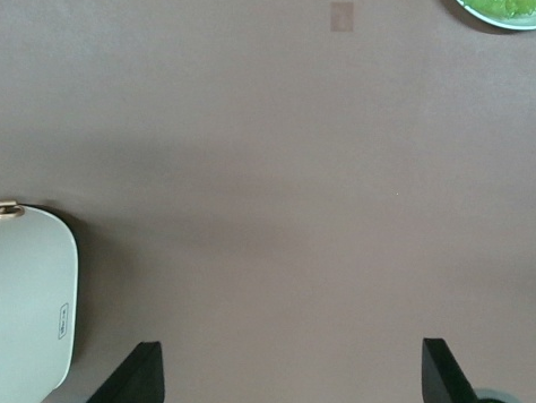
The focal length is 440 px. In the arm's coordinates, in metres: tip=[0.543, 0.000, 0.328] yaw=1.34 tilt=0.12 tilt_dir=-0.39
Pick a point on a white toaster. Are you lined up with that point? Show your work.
White toaster: at (16, 250)
Spot straight below the gripper: (318, 177)
Offset right in the image ~ -0.287 m
Offset up in the image ~ -0.049 m
Image right, in the arm's axes = (cos(yaw), sin(yaw)) = (cos(1.34), sin(1.34)) = (0.229, 0.973)
Image up, in the arm's axes = (-sin(yaw), cos(yaw)) = (-0.973, 0.229)
Move = offset right * image right + offset up * image up = -0.287 * (0.229, 0.973) + (-0.049) * (-0.973, 0.229) = (-0.018, -0.290) m
Target = tip + move = (0.543, 0.000) + (-0.018, -0.290) = (0.525, -0.290) m
Length of the move = sqrt((-0.018)**2 + (-0.290)**2) = 0.291 m
Lined up (within 0.02 m)? 0.291 >= 0.02, so no
